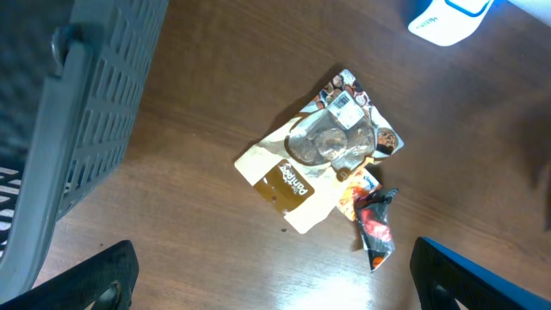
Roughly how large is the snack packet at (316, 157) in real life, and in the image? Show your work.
Physical size ~ 22.2 cm
Edge pixels: (267, 200), (375, 108)
Size in the image = sqrt((375 - 267)**2 + (200 - 108)**2) = 142 px
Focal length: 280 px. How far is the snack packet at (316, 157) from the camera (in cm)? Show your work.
Depth = focal length * physical size / size in the image = 280 * 22.2 / 142 = 43.8 cm
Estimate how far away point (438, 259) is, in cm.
8.0
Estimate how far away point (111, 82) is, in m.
0.211
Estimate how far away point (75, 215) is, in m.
0.387
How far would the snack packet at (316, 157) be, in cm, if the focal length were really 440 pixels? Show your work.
Depth = focal length * physical size / size in the image = 440 * 22.2 / 142 = 68.8 cm
